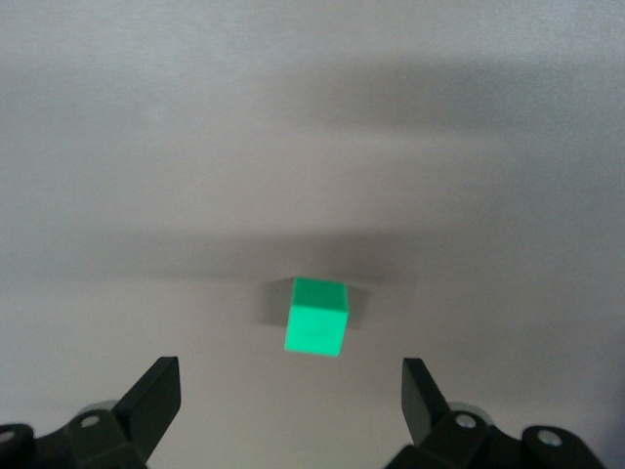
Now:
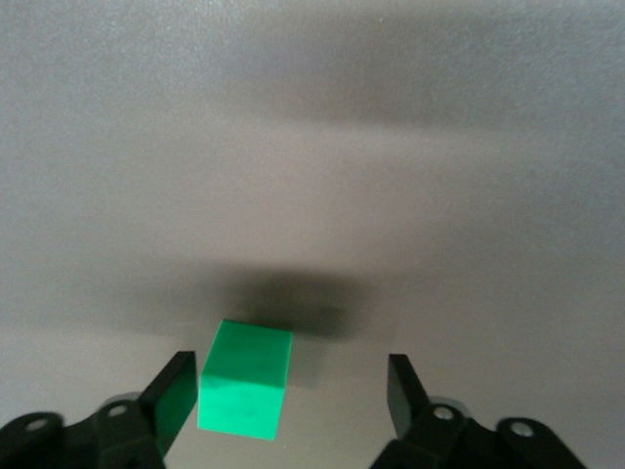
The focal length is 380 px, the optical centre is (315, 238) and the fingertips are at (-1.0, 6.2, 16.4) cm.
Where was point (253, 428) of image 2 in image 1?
[324, 346]
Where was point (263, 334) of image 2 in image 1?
[325, 283]
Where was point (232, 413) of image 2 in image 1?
[311, 335]
